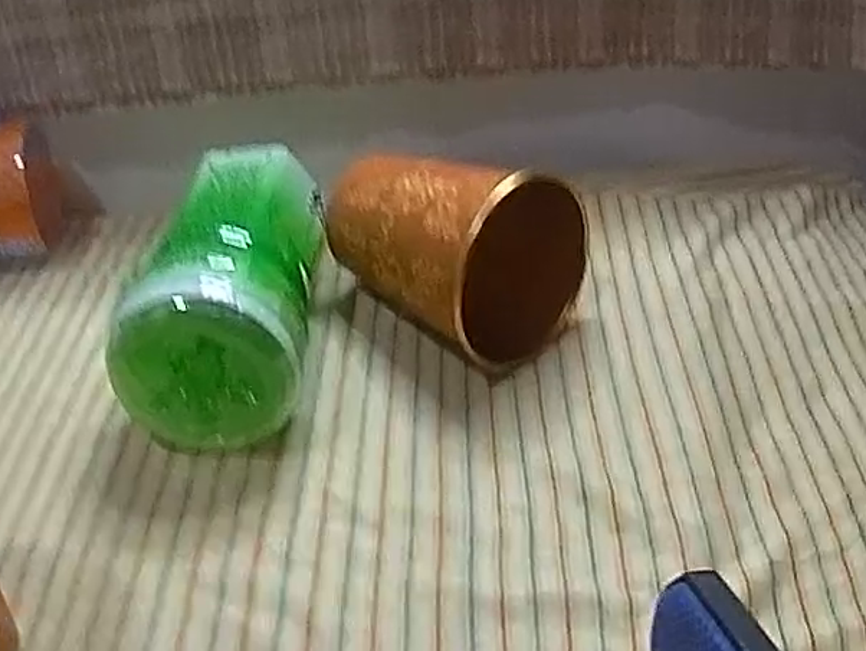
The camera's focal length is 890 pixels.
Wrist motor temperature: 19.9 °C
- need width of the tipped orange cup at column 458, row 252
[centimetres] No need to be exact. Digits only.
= 6
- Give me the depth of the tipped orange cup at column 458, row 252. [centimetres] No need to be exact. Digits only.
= 29
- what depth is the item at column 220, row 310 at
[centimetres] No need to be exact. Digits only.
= 27
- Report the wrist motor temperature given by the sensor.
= The wrist motor temperature is 19.9 °C.
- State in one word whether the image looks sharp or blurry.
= Blurry
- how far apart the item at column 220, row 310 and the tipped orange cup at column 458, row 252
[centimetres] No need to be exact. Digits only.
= 8
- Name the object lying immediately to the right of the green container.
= An orange-brown cup with a gold rim is lying next to the green container.
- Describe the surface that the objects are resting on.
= The objects are resting on a cream-coloured cloth with thin coloured stripes.
